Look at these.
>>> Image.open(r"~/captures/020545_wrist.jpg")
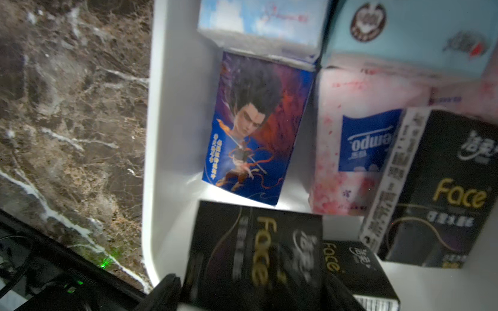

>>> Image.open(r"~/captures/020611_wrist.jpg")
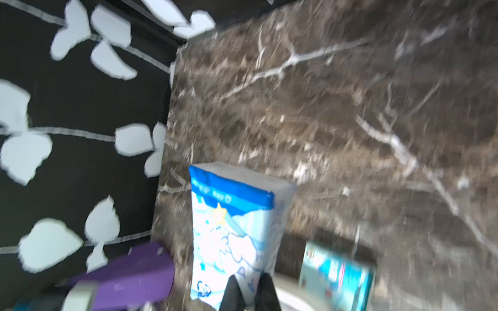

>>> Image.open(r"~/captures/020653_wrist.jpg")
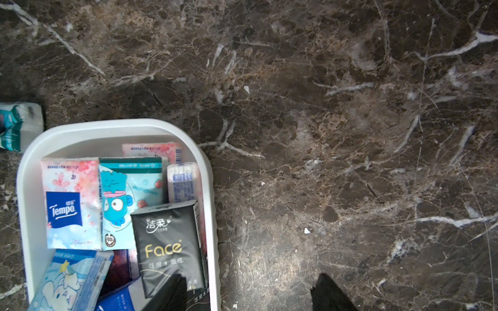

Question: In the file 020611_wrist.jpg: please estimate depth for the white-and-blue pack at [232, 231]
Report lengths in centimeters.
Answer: 9.0

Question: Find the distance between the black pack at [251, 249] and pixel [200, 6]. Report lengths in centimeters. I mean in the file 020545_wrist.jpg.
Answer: 9.4

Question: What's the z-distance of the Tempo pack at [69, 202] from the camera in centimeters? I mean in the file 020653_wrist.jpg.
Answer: 16.6

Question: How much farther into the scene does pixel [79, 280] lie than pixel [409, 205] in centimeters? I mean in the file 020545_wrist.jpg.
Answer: 11.6

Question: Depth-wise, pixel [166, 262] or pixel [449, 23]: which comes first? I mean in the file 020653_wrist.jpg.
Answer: pixel [166, 262]

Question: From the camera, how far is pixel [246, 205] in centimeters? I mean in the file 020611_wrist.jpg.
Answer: 8.5

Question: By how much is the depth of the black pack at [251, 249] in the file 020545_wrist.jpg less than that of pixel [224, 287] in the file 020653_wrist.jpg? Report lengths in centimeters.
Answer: 14.5

